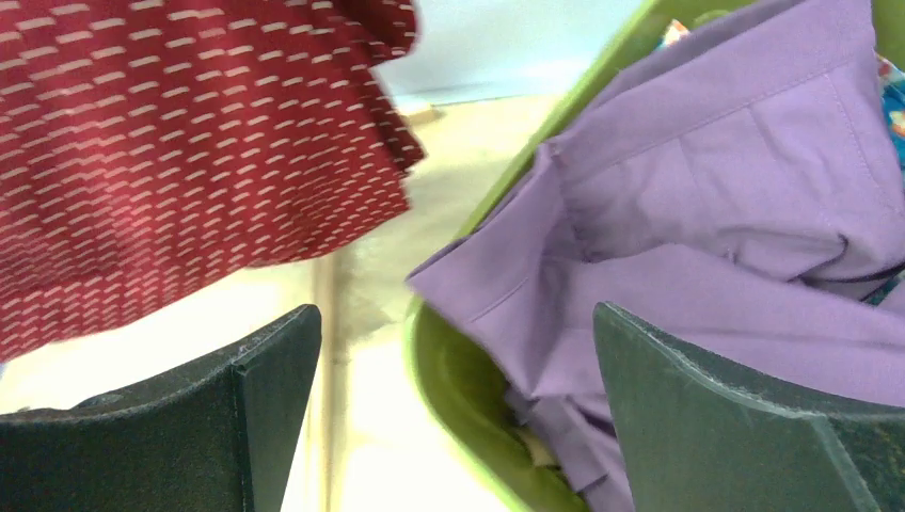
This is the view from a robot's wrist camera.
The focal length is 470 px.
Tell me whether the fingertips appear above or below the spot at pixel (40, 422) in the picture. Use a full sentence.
The fingertips appear above the spot at pixel (40, 422) in the picture.
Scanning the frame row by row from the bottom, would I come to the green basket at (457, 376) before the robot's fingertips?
Yes.
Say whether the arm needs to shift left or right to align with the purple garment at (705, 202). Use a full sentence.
For alignment with the purple garment at (705, 202), the direction of travel is right.
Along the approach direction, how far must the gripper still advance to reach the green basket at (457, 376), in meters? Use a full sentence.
The forward offset of the green basket at (457, 376) from the gripper's fingertips along the approach axis is 0.063 m.
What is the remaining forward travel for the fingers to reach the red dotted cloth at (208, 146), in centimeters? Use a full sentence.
Depth-wise, along the approach, the red dotted cloth at (208, 146) lies in front of the fingers by 11.8 cm.
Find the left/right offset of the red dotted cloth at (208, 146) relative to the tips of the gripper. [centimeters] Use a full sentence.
The side-to-side move that centers the gripper on the red dotted cloth at (208, 146) is 13.1 cm to the left.
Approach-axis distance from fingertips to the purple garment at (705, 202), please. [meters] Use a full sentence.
For the fingertips to be even with the purple garment at (705, 202), the arm must advance 0.106 m.
